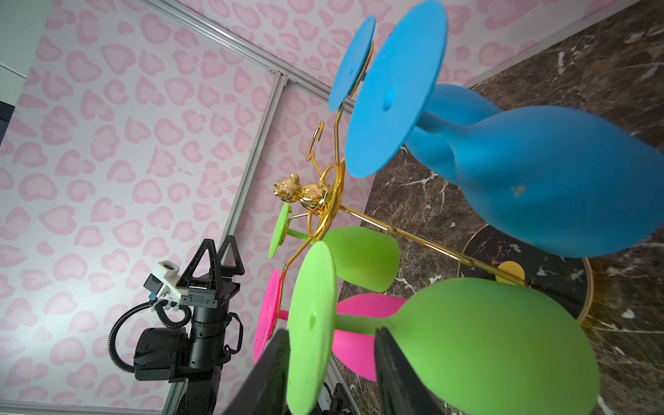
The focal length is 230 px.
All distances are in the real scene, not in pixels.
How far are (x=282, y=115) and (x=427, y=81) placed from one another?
0.736 meters

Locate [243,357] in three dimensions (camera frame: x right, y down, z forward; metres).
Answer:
(-0.279, 0.449, 0.750)

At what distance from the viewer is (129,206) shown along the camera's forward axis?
2.108 ft

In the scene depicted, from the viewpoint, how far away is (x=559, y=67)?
343 millimetres

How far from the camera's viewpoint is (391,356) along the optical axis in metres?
0.074

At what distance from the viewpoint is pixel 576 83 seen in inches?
12.51

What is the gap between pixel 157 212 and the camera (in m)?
0.663

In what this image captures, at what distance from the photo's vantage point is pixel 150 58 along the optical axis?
640mm

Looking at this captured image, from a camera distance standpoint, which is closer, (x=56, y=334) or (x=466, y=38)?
(x=466, y=38)

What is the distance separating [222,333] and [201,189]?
16.93 inches

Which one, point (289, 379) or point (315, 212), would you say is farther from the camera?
point (315, 212)

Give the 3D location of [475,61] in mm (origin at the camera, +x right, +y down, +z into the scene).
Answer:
(304, -288, 483)

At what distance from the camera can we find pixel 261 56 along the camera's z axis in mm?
695

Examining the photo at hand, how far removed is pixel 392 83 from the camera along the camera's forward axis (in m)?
0.115

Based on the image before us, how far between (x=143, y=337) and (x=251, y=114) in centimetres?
58.9

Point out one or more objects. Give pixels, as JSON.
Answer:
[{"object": "wine glass rack", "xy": [312, 195]}]

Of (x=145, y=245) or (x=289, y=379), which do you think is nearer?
(x=289, y=379)

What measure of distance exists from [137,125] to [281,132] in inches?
15.48
